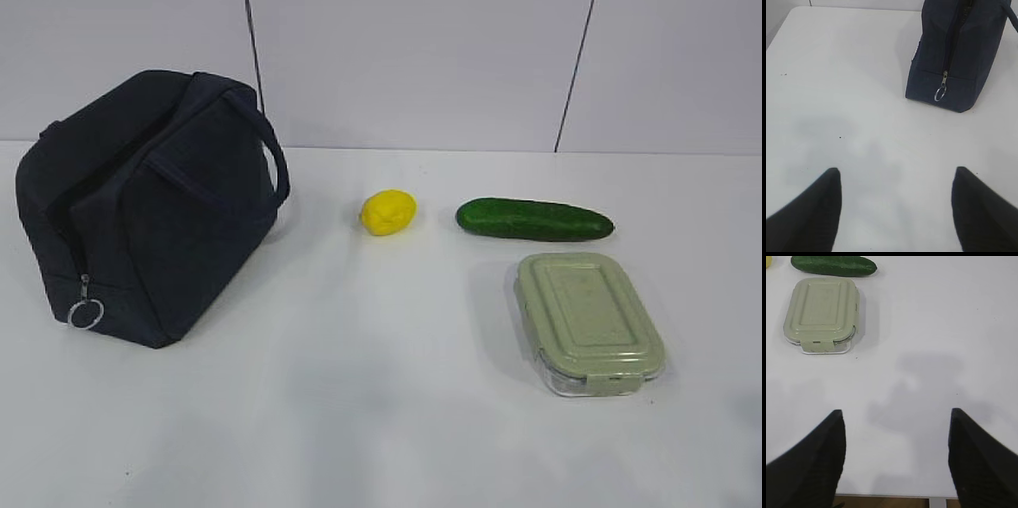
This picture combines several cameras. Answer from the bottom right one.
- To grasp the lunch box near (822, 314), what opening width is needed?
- 111 mm
